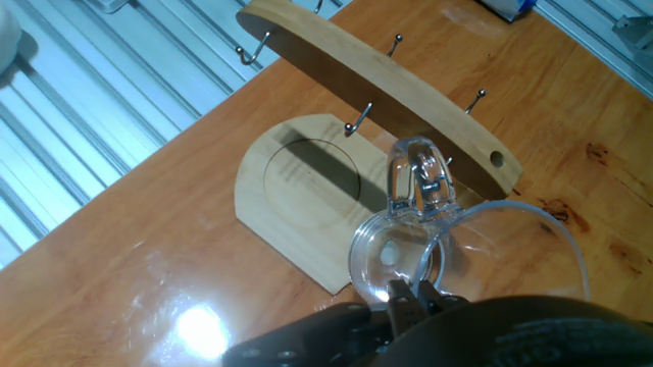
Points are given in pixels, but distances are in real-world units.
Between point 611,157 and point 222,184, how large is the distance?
43.5cm

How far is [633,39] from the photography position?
0.599 m

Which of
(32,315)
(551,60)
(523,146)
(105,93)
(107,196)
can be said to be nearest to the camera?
(32,315)

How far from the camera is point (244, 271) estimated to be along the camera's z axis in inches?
16.97

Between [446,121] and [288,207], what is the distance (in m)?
0.232

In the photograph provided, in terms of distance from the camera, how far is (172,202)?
446 mm

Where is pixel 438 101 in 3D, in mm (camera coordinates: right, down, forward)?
(59, -47, 257)

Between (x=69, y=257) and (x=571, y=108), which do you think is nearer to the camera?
(x=69, y=257)

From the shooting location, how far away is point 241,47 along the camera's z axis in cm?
50.2

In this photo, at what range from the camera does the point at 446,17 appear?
0.576 m

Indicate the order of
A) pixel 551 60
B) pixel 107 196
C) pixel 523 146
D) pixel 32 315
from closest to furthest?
1. pixel 32 315
2. pixel 107 196
3. pixel 523 146
4. pixel 551 60

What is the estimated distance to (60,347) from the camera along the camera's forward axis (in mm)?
388

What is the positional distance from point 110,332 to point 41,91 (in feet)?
0.848

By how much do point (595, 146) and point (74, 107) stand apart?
0.568 meters

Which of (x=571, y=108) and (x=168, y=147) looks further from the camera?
(x=571, y=108)

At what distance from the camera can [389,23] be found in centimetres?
56.0

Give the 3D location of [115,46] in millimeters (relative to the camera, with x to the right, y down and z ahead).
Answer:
(-236, -151, 503)

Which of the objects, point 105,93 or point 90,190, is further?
point 105,93

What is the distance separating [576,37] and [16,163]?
2.147 feet

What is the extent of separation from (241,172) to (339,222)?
10.9 centimetres

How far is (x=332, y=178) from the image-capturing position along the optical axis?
0.468 meters

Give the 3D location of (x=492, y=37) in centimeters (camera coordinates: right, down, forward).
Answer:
(19.7, -18.4, 57.3)

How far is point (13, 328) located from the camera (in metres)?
0.388
